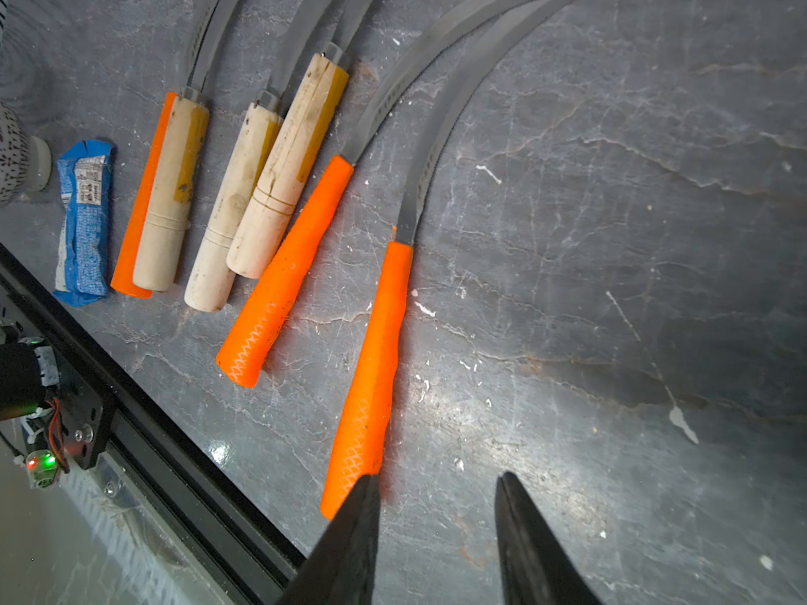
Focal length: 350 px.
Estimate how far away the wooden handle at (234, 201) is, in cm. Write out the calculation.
Physical span ≈ 12.5 cm
Endpoints: (201, 310), (263, 107)
Span in the image = √((263 − 201)² + (310 − 107)²) = 212 px
Distance from the camera = focal length × physical span ÷ span in the image = 350 × 12.5 ÷ 212 = 20.6 cm
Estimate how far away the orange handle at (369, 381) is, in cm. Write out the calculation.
Physical span ≈ 2.2 cm
Endpoints: (353, 378), (392, 387)
Span in the image = √((392 − 353)² + (387 − 378)²) = 40 px
Distance from the camera = focal length × physical span ÷ span in the image = 350 × 2.2 ÷ 40 = 19.3 cm
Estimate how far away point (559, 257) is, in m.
0.162
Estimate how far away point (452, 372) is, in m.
0.182
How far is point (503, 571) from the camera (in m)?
0.087
